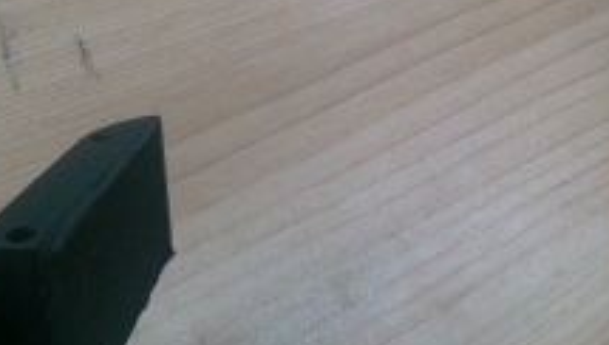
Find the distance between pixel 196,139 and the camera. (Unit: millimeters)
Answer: Around 171 millimeters.
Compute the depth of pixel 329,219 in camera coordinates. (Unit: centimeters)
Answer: 16.0 centimeters, roughly.
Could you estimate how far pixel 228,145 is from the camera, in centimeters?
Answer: Close to 17.0 centimeters.
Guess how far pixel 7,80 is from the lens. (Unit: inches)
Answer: The depth is 7.0 inches.
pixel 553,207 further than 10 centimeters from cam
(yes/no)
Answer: yes
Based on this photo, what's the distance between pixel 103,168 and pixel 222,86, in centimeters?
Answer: About 10.1 centimeters apart.
